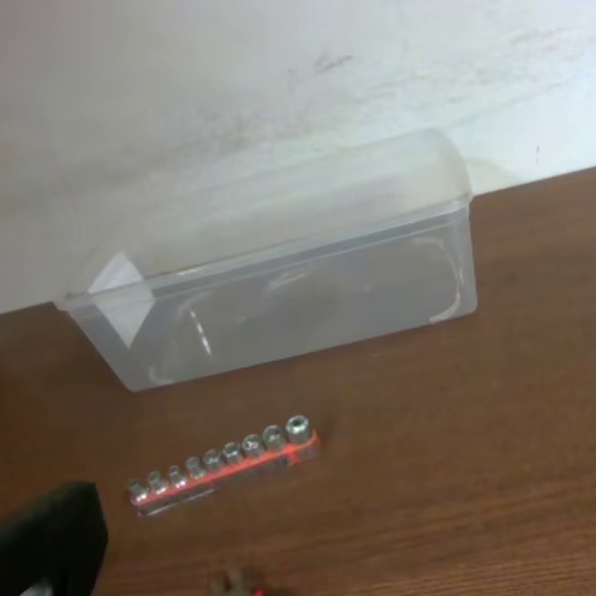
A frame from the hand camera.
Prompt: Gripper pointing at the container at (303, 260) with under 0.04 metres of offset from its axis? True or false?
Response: False.

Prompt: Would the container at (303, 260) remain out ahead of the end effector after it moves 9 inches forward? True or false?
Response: True.

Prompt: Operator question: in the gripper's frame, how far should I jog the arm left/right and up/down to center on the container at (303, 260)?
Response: Left 0.047 metres, then down 0.068 metres.

